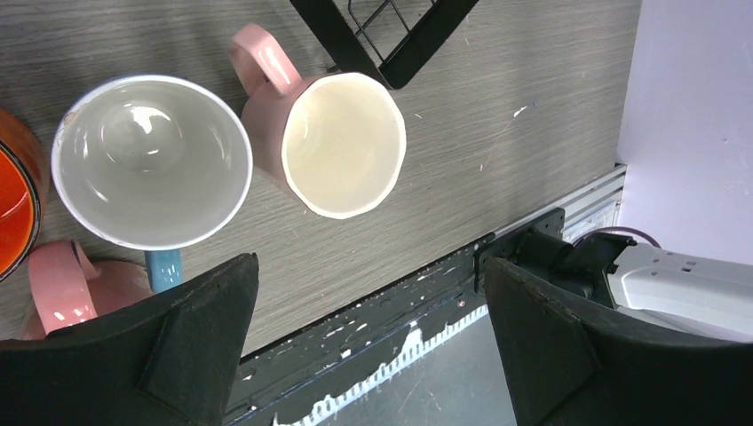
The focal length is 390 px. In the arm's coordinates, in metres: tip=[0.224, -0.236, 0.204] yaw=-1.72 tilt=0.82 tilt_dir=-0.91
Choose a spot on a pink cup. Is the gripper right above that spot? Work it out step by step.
Pink cup: at (322, 122)
Where the gripper would land: (225, 177)
Offset right in the image ≈ 0.068 m
Offset up in the image ≈ 0.042 m
Image right, in the arm's axes = (cos(yaw), sin(yaw)) = (cos(-1.72), sin(-1.72)) = (-0.149, -0.989)
Image up, in the arm's axes = (-sin(yaw), cos(yaw)) = (0.989, -0.149)
Move = offset right × image right + offset up × image up = 0.068 × (-0.149, -0.989) + 0.042 × (0.989, -0.149) = (0.031, -0.074) m
Goal = tip + move = (0.224, -0.236) + (0.031, -0.074) = (0.255, -0.310) m
Length of the move = √(0.031² + (-0.074)²) = 0.080 m
Lined up (within 0.02 m)? 0.080 ≥ 0.02, so no
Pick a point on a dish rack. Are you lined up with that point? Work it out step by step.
Dish rack: at (375, 28)
Where the gripper would land: (225, 177)
Offset right in the image ≈ 0.124 m
Offset up in the image ≈ 0.113 m
Image right, in the arm's axes = (cos(yaw), sin(yaw)) = (cos(-1.72), sin(-1.72)) = (-0.149, -0.989)
Image up, in the arm's axes = (-sin(yaw), cos(yaw)) = (0.989, -0.149)
Move = offset right × image right + offset up × image up = 0.124 × (-0.149, -0.989) + 0.113 × (0.989, -0.149) = (0.093, -0.139) m
Goal = tip + move = (0.224, -0.236) + (0.093, -0.139) = (0.317, -0.375) m
Length of the move = √(0.093² + (-0.139)²) = 0.167 m
Lined up (within 0.02 m)? 0.167 ≥ 0.02, so no
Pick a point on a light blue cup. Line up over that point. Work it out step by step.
Light blue cup: at (153, 161)
Where the gripper would land: (225, 177)
Offset right in the image ≈ -0.047 m
Offset up in the image ≈ 0.019 m
Image right, in the arm's axes = (cos(yaw), sin(yaw)) = (cos(-1.72), sin(-1.72)) = (-0.149, -0.989)
Image up, in the arm's axes = (-sin(yaw), cos(yaw)) = (0.989, -0.149)
Move = offset right × image right + offset up × image up = -0.047 × (-0.149, -0.989) + 0.019 × (0.989, -0.149) = (0.026, 0.044) m
Goal = tip + move = (0.224, -0.236) + (0.026, 0.044) = (0.250, -0.192) m
Length of the move = √(0.026² + 0.044²) = 0.051 m
Lined up before the move (within 0.02 m)? 0.051 ≥ 0.02, so no
